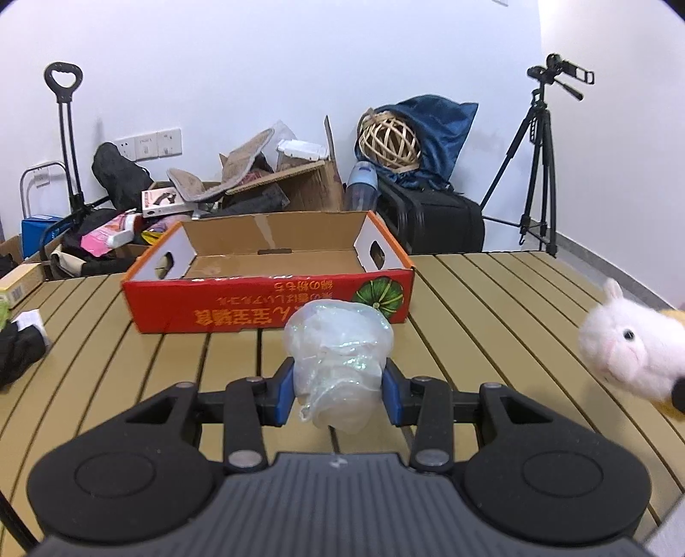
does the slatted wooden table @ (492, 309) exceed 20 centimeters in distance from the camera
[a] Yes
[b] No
a
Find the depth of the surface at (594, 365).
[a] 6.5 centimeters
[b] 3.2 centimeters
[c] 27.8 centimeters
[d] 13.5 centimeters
d
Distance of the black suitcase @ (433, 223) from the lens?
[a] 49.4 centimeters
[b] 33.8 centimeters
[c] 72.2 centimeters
c
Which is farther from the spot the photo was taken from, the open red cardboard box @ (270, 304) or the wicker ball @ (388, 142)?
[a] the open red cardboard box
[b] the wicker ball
b
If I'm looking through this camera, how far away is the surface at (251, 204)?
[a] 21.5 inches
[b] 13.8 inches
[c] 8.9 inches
a
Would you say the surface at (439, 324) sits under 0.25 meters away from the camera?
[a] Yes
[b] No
b
